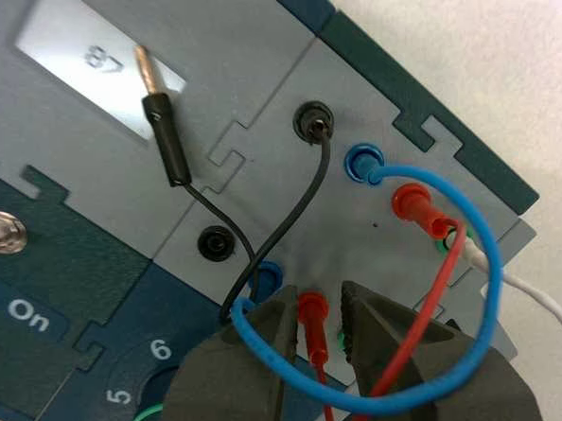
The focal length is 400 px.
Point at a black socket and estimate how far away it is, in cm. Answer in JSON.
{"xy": [217, 238], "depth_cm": 15.0}
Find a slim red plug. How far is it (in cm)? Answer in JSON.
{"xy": [314, 307], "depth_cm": 15.6}
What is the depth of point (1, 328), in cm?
16.2
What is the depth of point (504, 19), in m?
0.21
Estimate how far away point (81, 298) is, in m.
0.16
